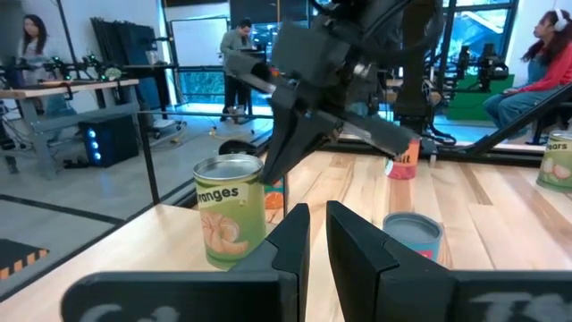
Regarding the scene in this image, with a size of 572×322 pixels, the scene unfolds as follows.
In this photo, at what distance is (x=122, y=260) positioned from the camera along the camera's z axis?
0.991ft

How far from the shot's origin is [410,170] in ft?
1.901

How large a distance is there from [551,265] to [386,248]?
412mm

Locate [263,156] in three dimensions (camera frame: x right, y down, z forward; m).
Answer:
(-0.067, -0.022, 0.756)

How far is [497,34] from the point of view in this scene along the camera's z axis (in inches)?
146.55

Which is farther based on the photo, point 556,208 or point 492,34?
point 492,34

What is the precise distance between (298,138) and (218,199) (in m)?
0.089

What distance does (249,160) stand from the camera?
294 millimetres

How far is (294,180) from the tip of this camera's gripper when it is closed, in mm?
486

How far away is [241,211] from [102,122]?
3534 millimetres

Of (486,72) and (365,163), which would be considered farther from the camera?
(486,72)

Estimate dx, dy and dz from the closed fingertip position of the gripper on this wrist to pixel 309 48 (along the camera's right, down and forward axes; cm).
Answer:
(0.5, -10.0, 9.3)

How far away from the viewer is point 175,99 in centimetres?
512.5

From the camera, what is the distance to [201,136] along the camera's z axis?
4.249 meters

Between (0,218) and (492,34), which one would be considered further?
(492,34)

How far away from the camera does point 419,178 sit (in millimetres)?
590

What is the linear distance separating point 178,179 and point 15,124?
6.980ft

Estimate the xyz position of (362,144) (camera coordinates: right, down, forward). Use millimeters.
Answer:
(196, -53, 773)

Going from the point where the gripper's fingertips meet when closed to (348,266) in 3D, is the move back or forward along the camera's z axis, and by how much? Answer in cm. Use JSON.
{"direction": "back", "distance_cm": 3.2}

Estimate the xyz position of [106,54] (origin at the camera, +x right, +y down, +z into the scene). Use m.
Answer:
(-2.568, -1.556, 4.045)

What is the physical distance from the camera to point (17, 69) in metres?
2.966

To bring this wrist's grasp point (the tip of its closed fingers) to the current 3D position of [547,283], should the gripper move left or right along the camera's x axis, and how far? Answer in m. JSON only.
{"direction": "right", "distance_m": 0.022}

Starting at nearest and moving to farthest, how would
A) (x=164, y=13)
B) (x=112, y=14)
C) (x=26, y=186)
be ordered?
(x=26, y=186)
(x=112, y=14)
(x=164, y=13)

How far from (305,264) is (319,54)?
0.166 metres

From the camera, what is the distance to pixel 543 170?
53.8cm

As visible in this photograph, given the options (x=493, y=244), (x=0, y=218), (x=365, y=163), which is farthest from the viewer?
(x=0, y=218)

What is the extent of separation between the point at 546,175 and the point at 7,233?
293.3 cm
